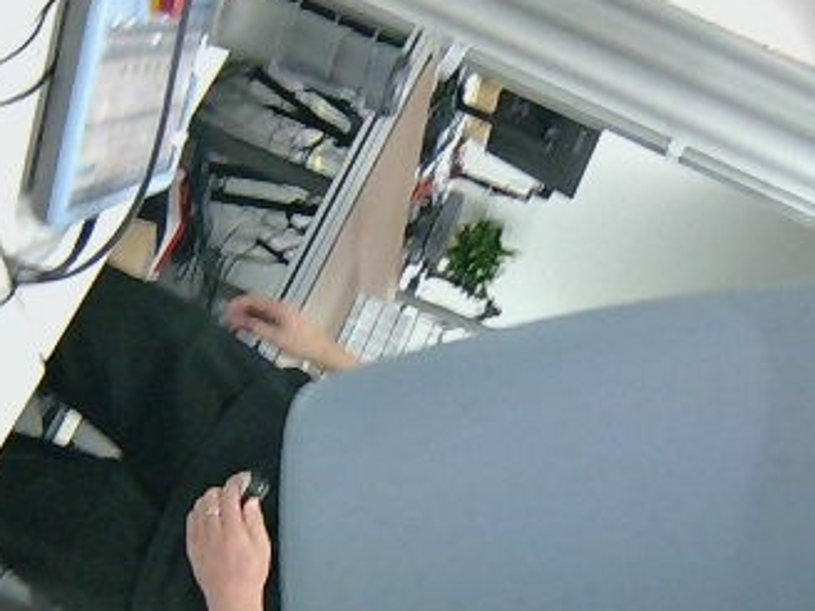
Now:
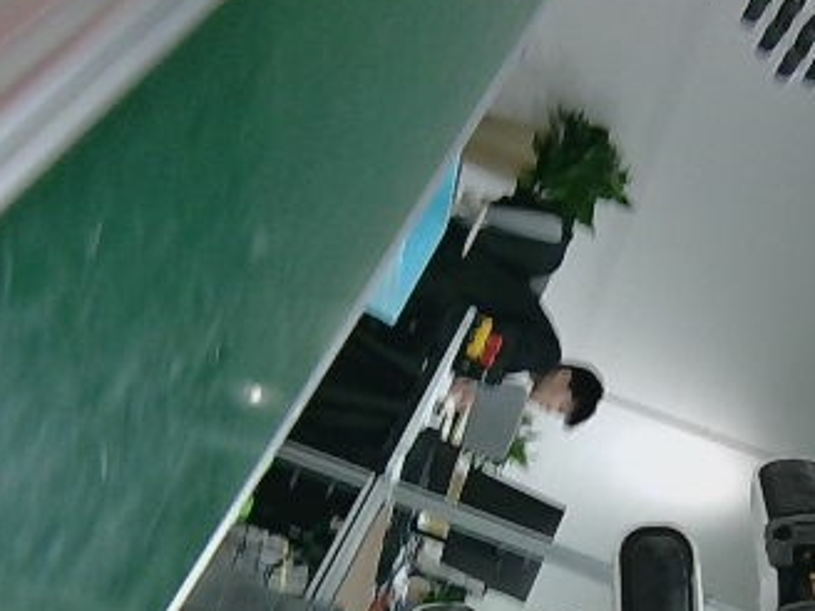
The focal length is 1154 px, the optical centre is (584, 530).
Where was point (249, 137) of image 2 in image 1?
out of view
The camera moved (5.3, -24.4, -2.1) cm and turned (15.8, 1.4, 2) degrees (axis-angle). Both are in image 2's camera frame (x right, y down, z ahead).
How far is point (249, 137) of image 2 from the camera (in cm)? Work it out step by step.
Match in image 1: out of view, so can't triangulate
Depth by eye: about 35.2 cm
